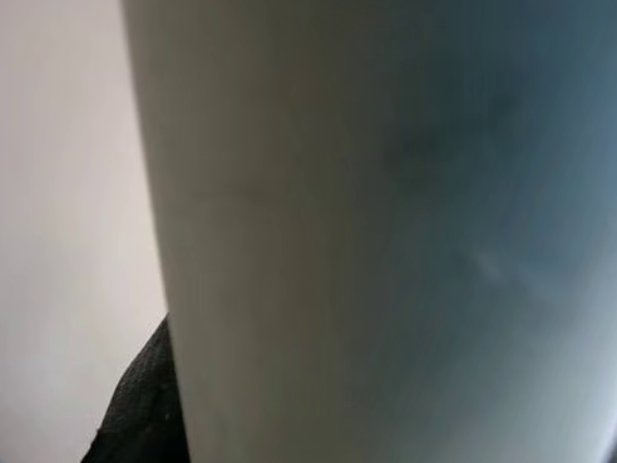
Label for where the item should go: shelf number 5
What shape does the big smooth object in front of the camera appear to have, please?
It looks rounded, like the side of a cylinder.
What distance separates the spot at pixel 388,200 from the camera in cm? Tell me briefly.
About 4.6 centimetres.
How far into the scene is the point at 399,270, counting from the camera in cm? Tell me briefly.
Around 4.8 centimetres.
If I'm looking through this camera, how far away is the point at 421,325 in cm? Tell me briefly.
Estimated at 4.9 centimetres.
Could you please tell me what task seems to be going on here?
Unclear; the view is mostly blocked
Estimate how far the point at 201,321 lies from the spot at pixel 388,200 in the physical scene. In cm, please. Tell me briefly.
Best guess: 2.5 centimetres.
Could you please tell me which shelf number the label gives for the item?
Shelf number 5
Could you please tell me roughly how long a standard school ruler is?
About 30 centimetres
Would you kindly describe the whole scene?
A large, smooth, blurry surface fills most of the view, shading from grey-brown on the left to blue-grey on the right. A pale, plain background shows on the left, with a dark, textured object partly visible at the lower left.
